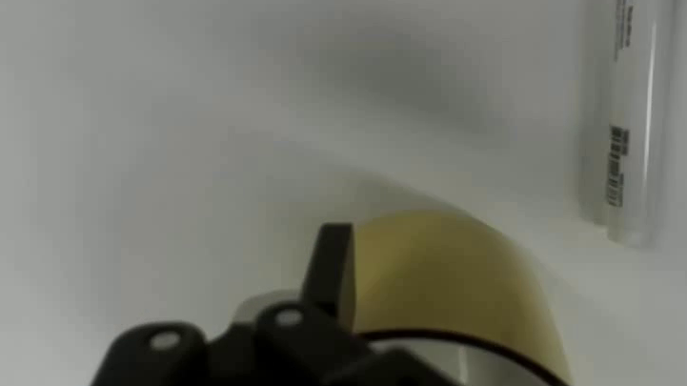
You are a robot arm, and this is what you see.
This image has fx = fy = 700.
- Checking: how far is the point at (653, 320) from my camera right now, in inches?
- Approximately 9.3 inches.
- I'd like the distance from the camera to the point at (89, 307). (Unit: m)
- Approximately 0.264 meters.
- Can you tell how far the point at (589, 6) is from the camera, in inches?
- Approximately 7.9 inches.
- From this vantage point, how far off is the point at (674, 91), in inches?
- Approximately 8.2 inches.
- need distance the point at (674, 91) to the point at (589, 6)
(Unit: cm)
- Approximately 3.8 centimeters.
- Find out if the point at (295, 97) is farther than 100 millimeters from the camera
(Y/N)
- Y.
